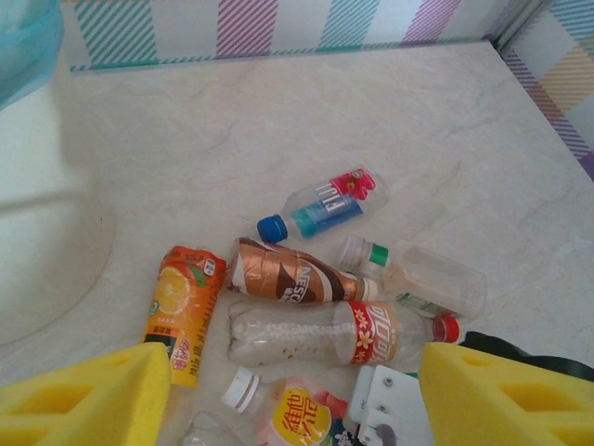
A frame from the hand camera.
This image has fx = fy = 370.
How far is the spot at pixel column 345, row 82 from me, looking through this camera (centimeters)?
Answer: about 57.9 centimeters
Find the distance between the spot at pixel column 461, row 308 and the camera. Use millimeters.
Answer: about 396 millimeters
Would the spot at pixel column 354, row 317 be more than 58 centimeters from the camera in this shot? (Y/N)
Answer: N
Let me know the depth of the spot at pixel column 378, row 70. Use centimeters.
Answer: about 61.0 centimeters
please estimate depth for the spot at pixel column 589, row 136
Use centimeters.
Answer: about 66.6 centimeters
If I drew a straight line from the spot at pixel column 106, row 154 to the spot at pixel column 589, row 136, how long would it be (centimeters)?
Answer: about 81.1 centimeters
